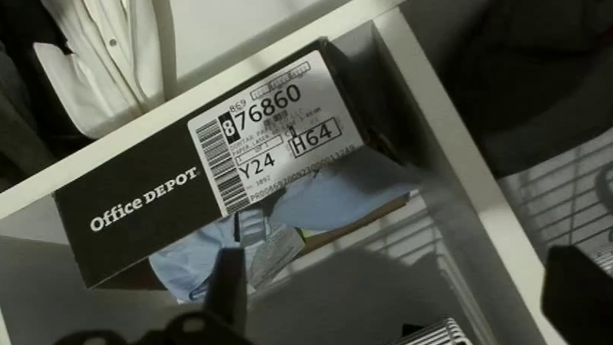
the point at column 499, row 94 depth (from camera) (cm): 45
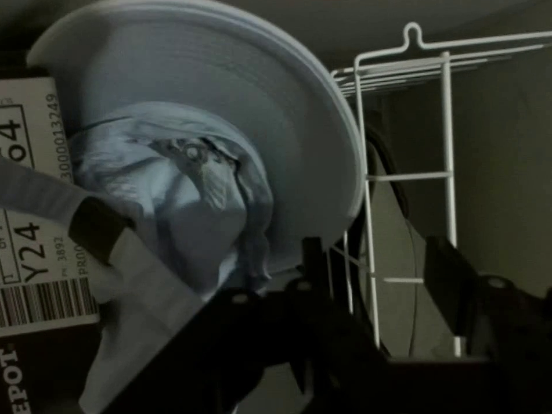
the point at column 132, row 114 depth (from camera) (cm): 20
